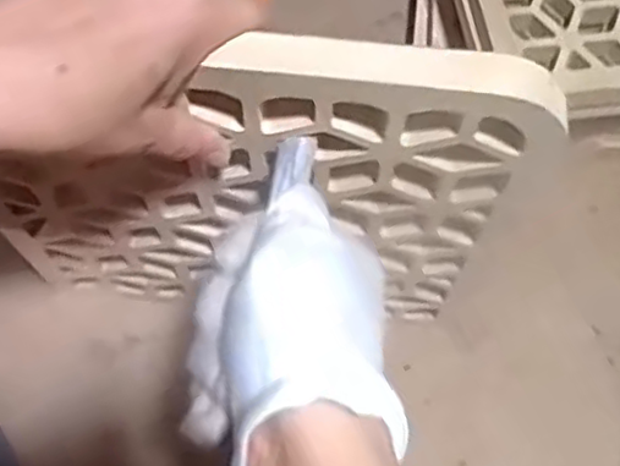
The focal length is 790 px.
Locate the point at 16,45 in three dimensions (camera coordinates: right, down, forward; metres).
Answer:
(-0.092, -0.059, 0.256)

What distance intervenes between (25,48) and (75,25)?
0.018 m

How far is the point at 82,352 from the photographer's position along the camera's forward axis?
1.888 feet

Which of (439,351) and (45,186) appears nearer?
(45,186)

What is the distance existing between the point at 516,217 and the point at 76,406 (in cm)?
34.9

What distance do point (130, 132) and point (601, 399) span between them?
1.334ft

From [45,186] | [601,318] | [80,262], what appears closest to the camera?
[45,186]

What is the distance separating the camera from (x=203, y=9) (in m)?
0.279

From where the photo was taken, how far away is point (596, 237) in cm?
60.2

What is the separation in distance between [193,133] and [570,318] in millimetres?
363

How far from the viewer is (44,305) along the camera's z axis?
58.8 centimetres

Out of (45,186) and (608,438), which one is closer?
(45,186)

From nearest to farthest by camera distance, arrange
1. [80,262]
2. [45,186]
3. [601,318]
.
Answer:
[45,186] < [80,262] < [601,318]

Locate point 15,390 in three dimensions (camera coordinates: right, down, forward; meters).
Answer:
(-0.209, 0.112, 0.568)

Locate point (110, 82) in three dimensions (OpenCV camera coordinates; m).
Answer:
(-0.066, -0.050, 0.268)

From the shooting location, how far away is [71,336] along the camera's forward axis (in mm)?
581

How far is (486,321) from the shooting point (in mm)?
574

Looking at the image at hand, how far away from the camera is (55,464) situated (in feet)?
1.756

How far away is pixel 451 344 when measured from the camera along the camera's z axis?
56.6 cm

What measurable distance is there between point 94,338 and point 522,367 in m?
0.309

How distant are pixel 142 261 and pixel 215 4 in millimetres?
256

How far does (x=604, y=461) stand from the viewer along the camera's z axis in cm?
52.8

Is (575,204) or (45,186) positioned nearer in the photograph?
(45,186)
